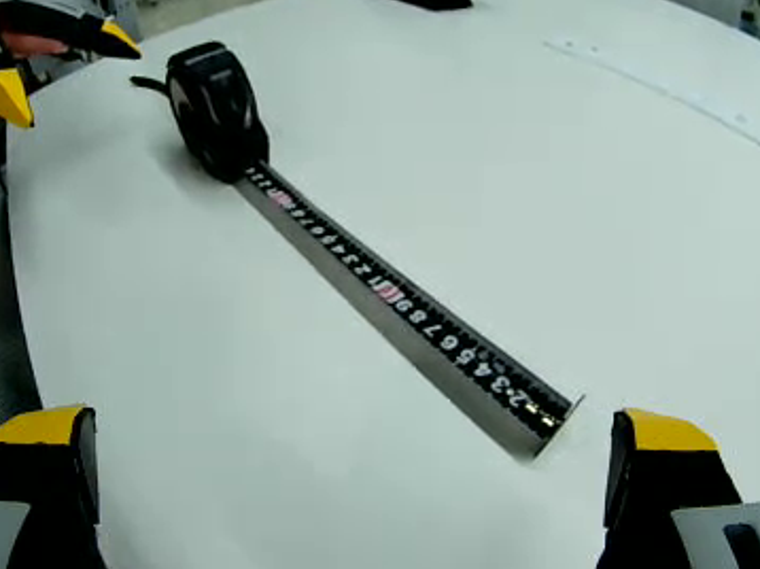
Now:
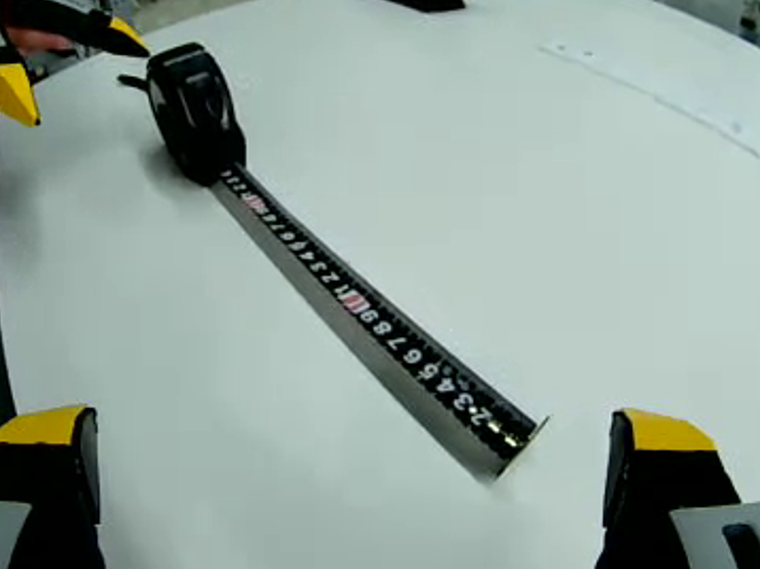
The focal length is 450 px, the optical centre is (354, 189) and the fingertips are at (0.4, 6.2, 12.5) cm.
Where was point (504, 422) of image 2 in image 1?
[541, 403]
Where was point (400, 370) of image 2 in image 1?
[437, 356]
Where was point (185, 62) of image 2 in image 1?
[208, 60]
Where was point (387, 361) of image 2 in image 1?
[424, 348]
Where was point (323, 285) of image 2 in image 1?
[356, 277]
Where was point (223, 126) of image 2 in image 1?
[246, 123]
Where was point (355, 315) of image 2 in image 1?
[390, 304]
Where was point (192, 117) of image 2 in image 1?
[216, 115]
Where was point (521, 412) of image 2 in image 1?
[556, 393]
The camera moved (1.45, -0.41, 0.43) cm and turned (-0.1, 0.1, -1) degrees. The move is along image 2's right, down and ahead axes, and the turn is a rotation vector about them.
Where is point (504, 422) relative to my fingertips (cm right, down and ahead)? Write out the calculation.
In image 1: (541, 403)
Lens distortion: too large to triangulate
Depth ≈ 15.1 cm
Right of the camera ≈ 5.8 cm
Down from the camera ≈ 9.1 cm
From the fingertips = (right, down, depth) − fingertips = (5.8, 9.1, 15.1) − (0.4, 6.2, 12.5) = (5.4, 2.9, 2.6) cm
Between the fingers? no
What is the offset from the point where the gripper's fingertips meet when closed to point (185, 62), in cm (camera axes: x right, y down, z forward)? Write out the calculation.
In image 1: (208, 60)
Lens distortion: too large to triangulate
Depth ≈ 28.0 cm
Right of the camera ≈ -11.4 cm
Down from the camera ≈ -8.6 cm
From the fingertips = (right, down, depth) − fingertips = (-11.4, -8.6, 28.0) − (0.4, 6.2, 12.5) = (-11.8, -14.8, 15.5) cm
Between the fingers? no
